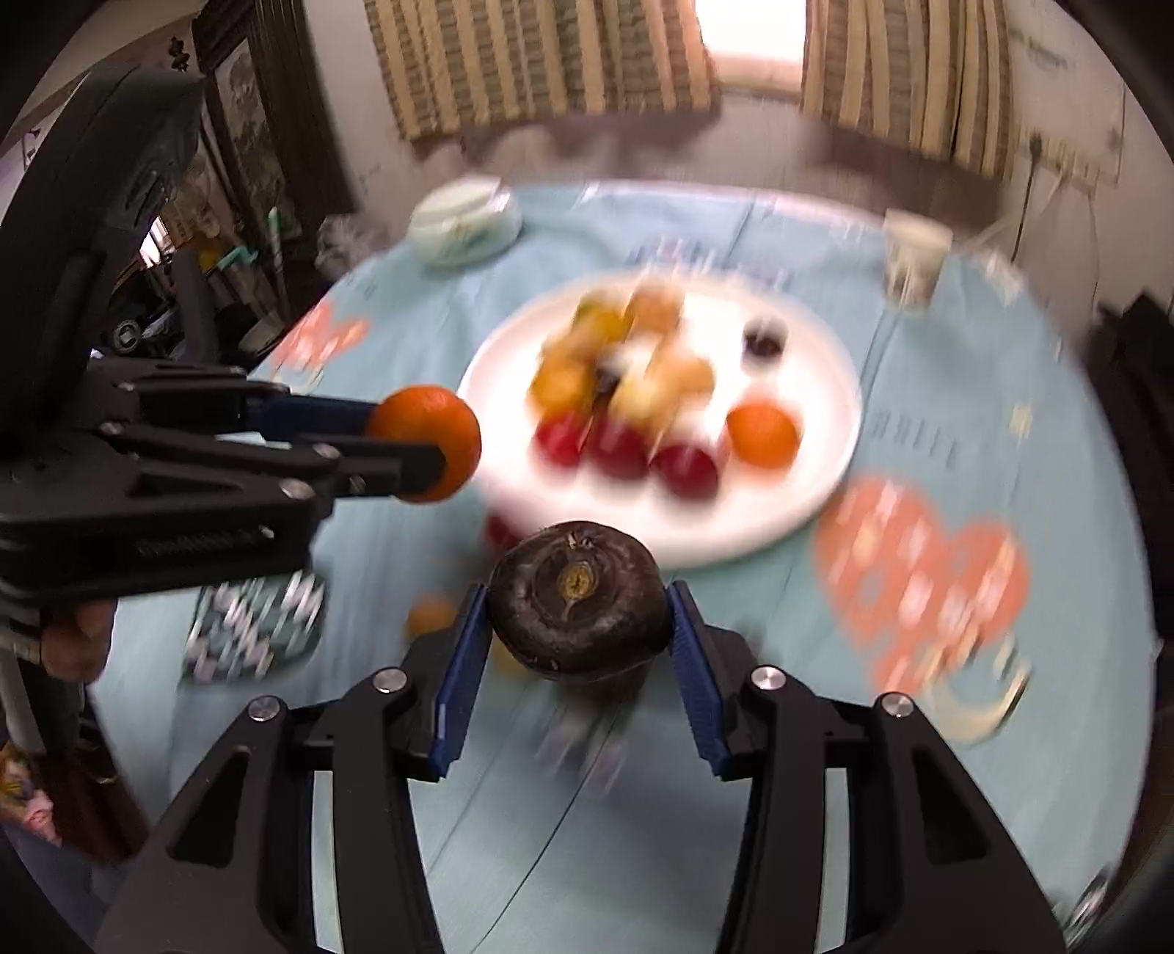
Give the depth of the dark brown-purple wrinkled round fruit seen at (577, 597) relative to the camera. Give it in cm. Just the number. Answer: 11.1
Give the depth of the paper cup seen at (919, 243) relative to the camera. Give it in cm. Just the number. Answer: 27.4
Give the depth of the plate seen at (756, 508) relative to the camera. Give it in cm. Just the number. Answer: 22.7
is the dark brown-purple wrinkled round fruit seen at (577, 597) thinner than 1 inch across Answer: No
